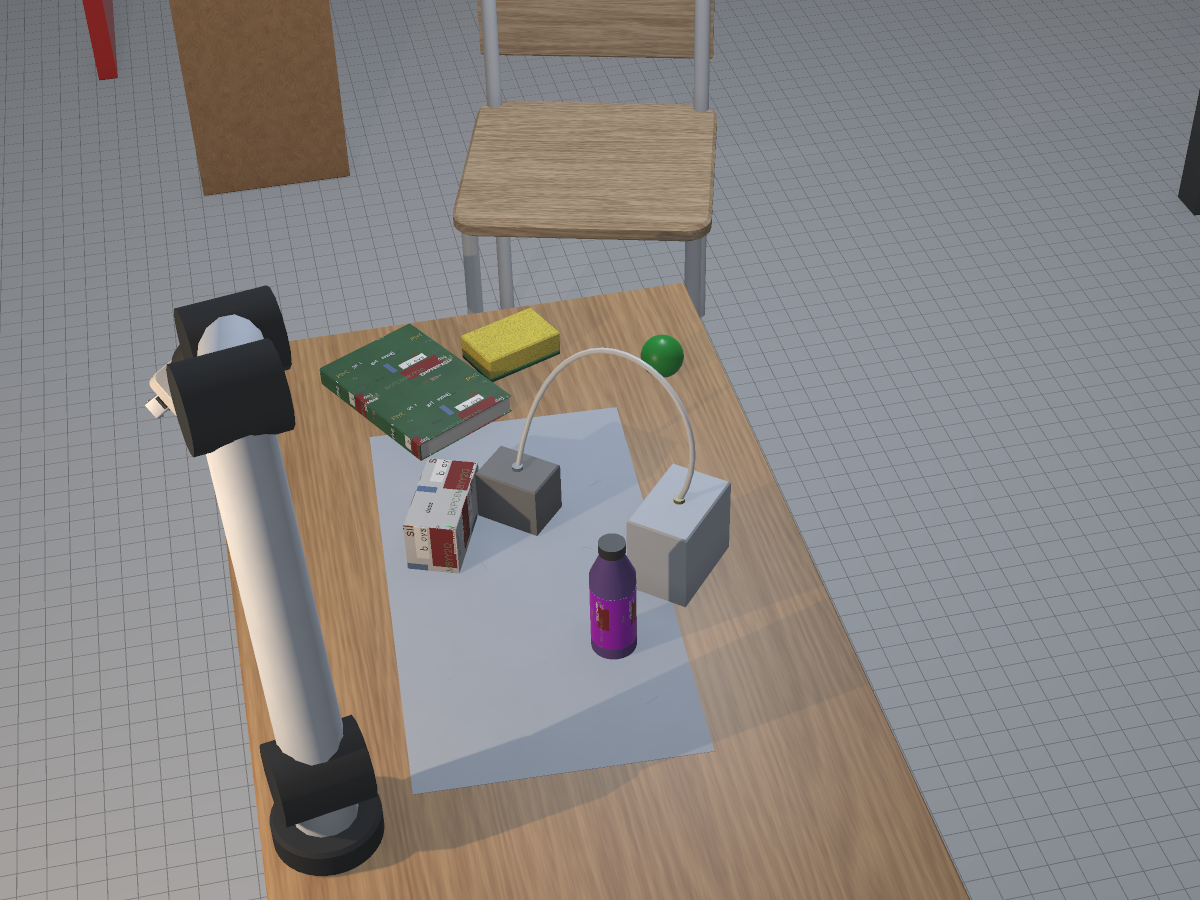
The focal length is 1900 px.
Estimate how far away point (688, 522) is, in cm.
212.6
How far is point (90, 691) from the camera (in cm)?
301.4
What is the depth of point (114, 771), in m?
2.885
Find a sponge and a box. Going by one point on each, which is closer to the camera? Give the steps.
Sponge: pixel (510, 345), depth ≈ 250.3 cm
Box: pixel (441, 516), depth ≈ 219.6 cm
Compare the depths: 219.6 < 250.3
Answer: box
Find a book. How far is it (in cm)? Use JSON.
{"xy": [415, 391], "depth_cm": 244.8}
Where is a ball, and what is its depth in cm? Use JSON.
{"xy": [663, 354], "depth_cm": 246.3}
